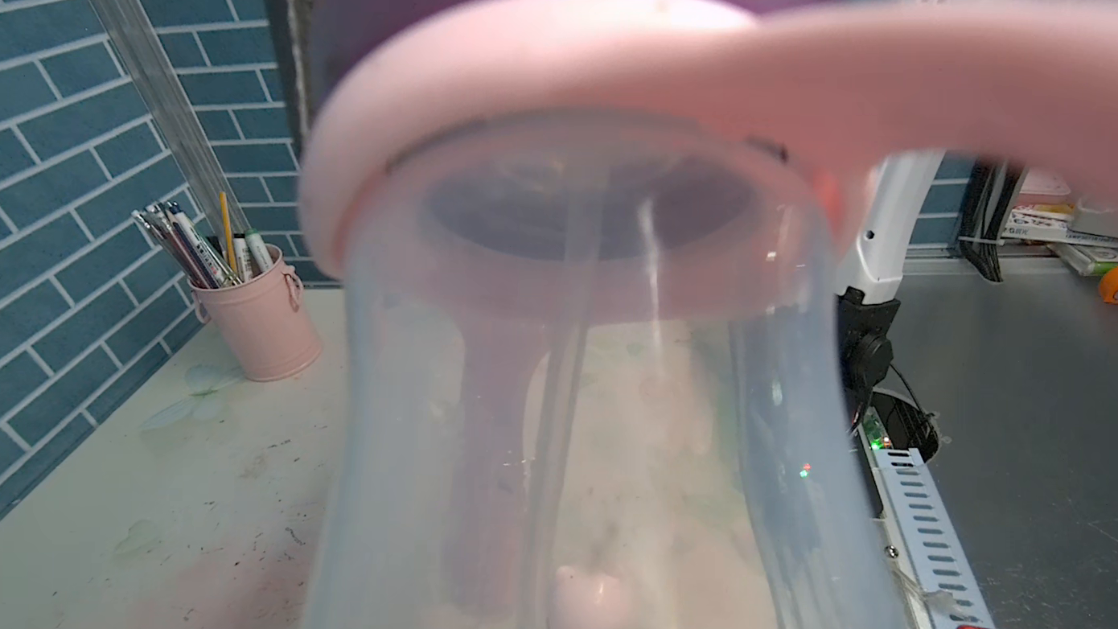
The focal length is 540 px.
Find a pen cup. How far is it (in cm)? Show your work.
Position in the image: (258, 311)
Endpoints: (240, 284), (292, 374)
Span in the image = sqrt((292 - 240)^2 + (374 - 284)^2) = 104 px
Real span: about 10.8 cm
Depth = focal length * real span / span in the image = 540 * 10.8 / 104 = 56.1 cm
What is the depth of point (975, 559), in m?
0.407
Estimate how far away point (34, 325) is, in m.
0.556
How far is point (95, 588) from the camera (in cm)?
43.8
